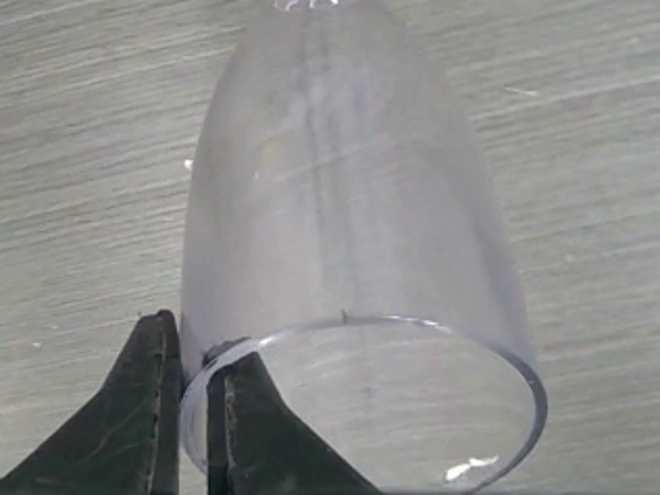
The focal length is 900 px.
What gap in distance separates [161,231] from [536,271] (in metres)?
0.151

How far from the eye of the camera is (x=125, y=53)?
34.2 centimetres

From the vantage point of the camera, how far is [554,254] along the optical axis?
1.221 ft

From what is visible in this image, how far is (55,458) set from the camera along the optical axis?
3.37 inches

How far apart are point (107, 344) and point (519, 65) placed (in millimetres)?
200

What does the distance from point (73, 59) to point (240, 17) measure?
67 mm

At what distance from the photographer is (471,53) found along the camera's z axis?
34.8 centimetres

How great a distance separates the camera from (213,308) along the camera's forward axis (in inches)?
5.12

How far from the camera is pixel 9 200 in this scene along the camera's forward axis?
1.167 feet

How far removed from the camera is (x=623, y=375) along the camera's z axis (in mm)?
388

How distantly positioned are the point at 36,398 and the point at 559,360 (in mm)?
222

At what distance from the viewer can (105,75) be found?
1.127 feet

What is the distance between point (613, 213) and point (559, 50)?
6.8cm

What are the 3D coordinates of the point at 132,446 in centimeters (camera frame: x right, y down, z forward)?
(-2.0, 2.0, 8.9)

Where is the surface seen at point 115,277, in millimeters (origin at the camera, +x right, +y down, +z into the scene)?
(-90, 13, 367)

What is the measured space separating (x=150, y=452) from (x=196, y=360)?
0.033 m

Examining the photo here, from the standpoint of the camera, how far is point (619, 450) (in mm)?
398

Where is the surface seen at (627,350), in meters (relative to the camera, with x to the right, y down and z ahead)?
(0.119, 0.042, 0.385)
